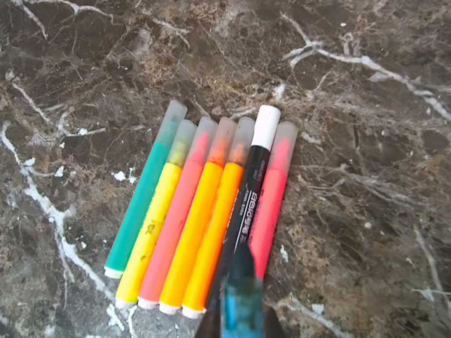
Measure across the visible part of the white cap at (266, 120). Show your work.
Actual size ≈ 3.0 cm
Endpoints: (260, 146), (271, 105)
Size in pixels = √((271 - 260)² + (146 - 105)²) = 42 px
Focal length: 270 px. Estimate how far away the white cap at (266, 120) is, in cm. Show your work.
Distance = focal length · actual size / size in pixels = 270 · 3.0 / 42 = 19.3 cm
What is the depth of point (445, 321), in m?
0.150
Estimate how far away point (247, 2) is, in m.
0.256
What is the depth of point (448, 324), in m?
0.149
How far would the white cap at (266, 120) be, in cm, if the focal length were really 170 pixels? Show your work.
Distance = focal length · actual size / size in pixels = 170 · 3.0 / 42 = 12.1 cm
